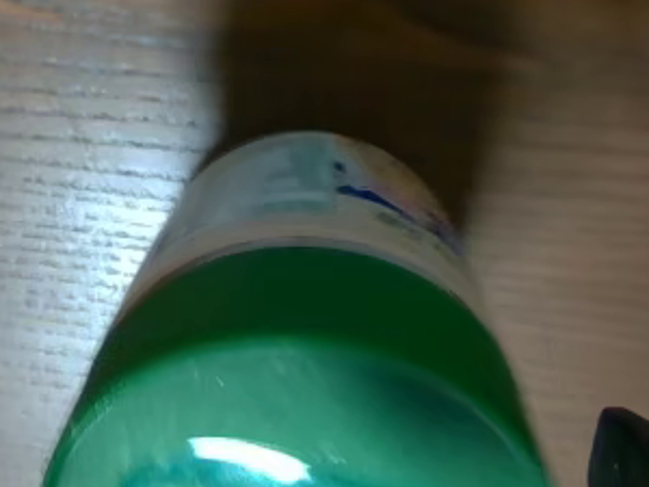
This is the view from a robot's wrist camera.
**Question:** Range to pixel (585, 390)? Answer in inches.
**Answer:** About 7.0 inches from the camera.

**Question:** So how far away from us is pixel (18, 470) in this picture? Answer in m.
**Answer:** 0.191 metres or so.

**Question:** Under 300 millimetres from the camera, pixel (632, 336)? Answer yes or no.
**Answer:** yes

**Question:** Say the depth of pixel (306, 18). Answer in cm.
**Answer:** Somewhere near 14.2 centimetres.

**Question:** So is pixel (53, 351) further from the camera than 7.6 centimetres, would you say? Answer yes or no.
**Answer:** yes

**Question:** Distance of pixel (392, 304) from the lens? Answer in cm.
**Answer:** Approximately 8.7 centimetres.

